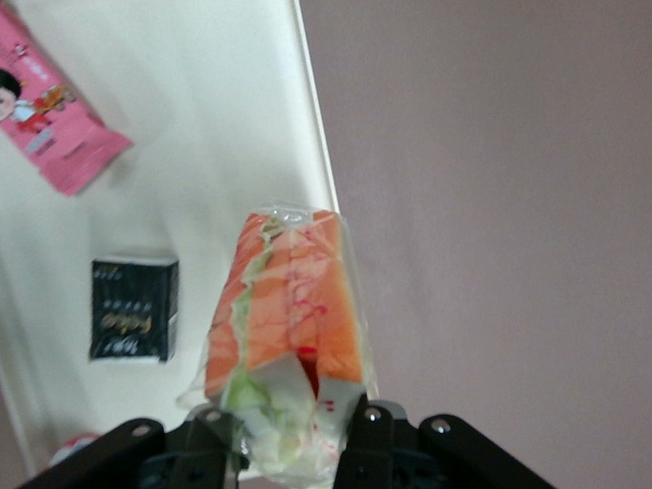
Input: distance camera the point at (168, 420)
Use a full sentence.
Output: The camera is separated from the point at (168, 420) by 12.0 inches.
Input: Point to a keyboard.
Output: I can't find the keyboard in this picture.
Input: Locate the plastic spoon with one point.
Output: I can't find the plastic spoon in this picture.
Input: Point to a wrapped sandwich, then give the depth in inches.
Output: (286, 326), 4.6 inches
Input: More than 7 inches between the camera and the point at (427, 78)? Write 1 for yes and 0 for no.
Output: 1
